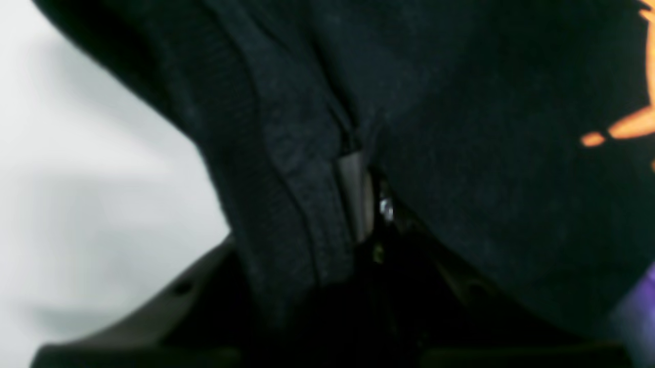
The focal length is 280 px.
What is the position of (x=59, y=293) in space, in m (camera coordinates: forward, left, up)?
(0.131, 0.132, -0.052)

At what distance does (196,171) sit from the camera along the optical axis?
0.12 metres

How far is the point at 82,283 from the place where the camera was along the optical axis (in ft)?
0.42

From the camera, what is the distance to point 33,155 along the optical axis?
0.376 feet

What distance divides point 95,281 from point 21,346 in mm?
66

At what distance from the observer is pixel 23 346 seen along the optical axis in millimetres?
141

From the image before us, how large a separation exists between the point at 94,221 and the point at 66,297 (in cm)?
4.6

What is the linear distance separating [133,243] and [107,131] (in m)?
0.05

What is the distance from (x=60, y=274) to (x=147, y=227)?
5.3 cm

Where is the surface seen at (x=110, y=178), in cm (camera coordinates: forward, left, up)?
(11.6, 9.4, 0.4)

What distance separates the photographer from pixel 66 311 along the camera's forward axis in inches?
5.27

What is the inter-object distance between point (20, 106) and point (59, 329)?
11.0 cm

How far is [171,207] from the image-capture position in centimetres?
11.9

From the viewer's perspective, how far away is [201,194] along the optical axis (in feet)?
0.39

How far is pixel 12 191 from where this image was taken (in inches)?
4.68

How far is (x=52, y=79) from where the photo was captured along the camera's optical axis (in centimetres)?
10.7

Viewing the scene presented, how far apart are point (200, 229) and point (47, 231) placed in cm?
7.1

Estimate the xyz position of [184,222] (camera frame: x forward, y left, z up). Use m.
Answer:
(0.120, 0.064, -0.015)
